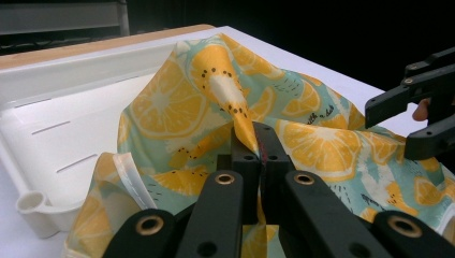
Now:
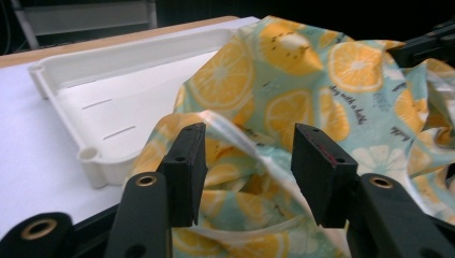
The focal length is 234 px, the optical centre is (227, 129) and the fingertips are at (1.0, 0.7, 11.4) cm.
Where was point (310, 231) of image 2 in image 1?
out of view
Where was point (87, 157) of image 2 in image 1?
[29, 205]
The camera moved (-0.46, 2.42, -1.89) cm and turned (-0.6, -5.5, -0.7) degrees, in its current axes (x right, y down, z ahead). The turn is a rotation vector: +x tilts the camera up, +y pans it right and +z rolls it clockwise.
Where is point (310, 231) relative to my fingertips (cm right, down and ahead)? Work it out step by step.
Match in image 1: out of view, so can't triangulate
Depth by eye ≈ 12.9 cm
Right of the camera = (x − centre x) × depth / focal length = (310 − 227) × 12.9 / 234 = 4.6 cm
Down from the camera = (y − centre y) × depth / focal length = (231 − 129) × 12.9 / 234 = 5.6 cm
From the fingertips = (right, down, depth) − fingertips = (4.6, 5.6, 12.9) − (1.0, 0.7, 11.4) = (3.6, 4.9, 1.5) cm
If I closed now, would that point be between the fingertips? no
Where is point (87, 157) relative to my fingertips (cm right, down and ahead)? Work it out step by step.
Match in image 1: (29, 205)
Lens distortion: small
Without the rotation = (29, 205) rotated by (0.6, 5.5, 0.7) degrees = (64, 195)
Disparity in y = 195 − 157 = 38 px
Pixels from centre = 195 − 129 = 66 px
Depth = (focal length × move down − pixels from centre × move ahead) / disparity = (234 × 2.42 − 66 × (-1.89)) / 38 = (566.28 − (-124.74)) / 38 = 691.02 / 38 = 18.2 cm
Right of the camera = (x − centre x) × depth / focal length = (87 − 227) × 18.2 / 234 = -10.9 cm
Down from the camera = (y − centre y) × depth / focal length = (157 − 129) × 18.2 / 234 = 2.2 cm
From the fingertips = (right, down, depth) − fingertips = (-10.9, 2.2, 18.2) − (1.0, 0.7, 11.4) = (-11.9, 1.5, 6.8) cm
If I closed now, would that point be between the fingertips? no
